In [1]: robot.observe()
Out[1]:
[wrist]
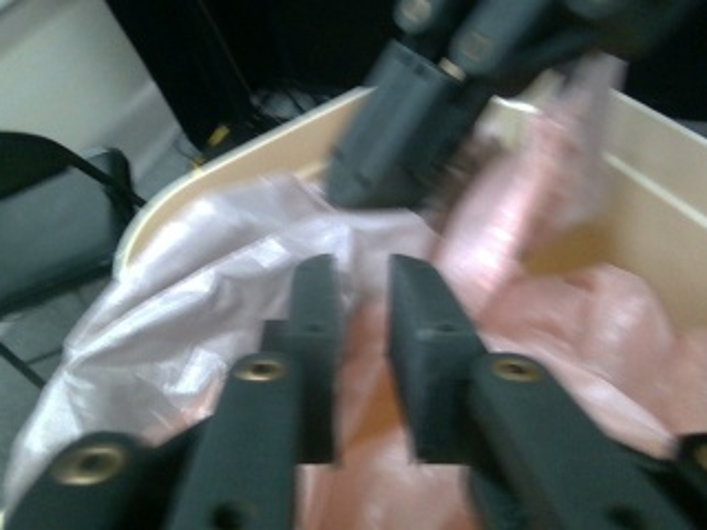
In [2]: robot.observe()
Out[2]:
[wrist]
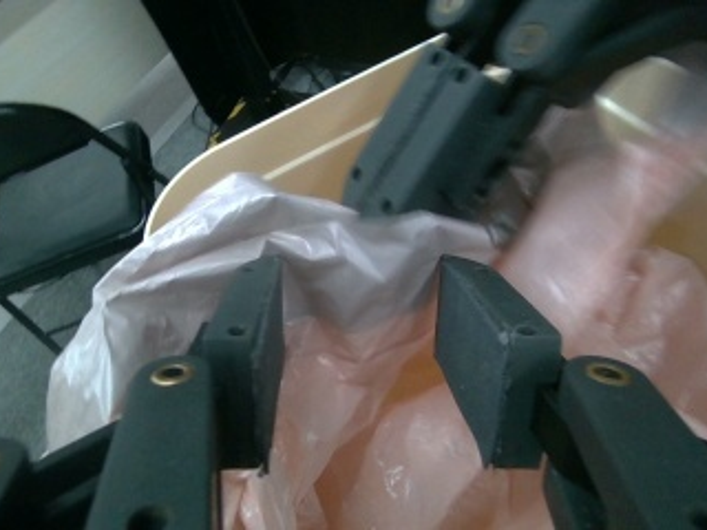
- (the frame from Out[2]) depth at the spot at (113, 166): 105 centimeters
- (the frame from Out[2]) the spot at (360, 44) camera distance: 155 centimeters
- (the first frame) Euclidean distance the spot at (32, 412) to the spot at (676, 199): 151 centimeters
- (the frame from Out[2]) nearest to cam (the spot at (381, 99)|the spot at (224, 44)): the spot at (381, 99)
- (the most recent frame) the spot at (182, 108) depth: 186 centimeters
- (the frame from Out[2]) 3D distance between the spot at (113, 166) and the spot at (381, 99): 104 centimeters
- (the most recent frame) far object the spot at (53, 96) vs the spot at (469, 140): the spot at (53, 96)
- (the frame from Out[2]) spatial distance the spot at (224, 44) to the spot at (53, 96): 55 centimeters
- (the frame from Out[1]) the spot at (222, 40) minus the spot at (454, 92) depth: 126 centimeters
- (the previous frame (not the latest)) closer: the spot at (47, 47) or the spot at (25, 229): the spot at (25, 229)
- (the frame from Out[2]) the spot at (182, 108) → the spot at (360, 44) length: 77 centimeters
